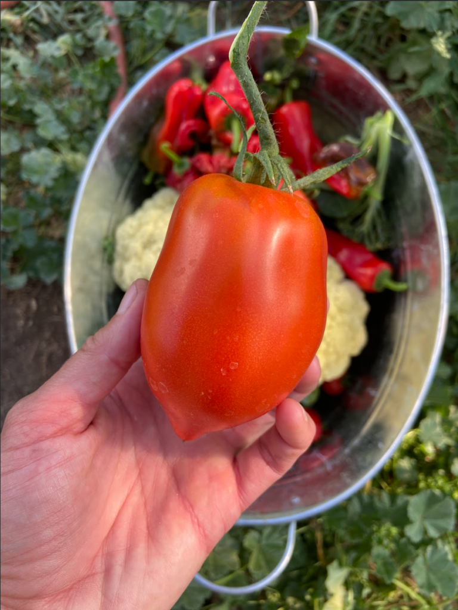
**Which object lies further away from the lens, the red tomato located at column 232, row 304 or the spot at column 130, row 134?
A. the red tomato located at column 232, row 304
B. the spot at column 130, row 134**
B

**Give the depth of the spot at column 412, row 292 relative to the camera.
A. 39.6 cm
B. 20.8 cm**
A

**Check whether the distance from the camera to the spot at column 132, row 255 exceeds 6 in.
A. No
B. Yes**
B

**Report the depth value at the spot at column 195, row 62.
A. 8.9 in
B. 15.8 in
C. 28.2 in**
B

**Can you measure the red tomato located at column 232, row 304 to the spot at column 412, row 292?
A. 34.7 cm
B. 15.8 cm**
B

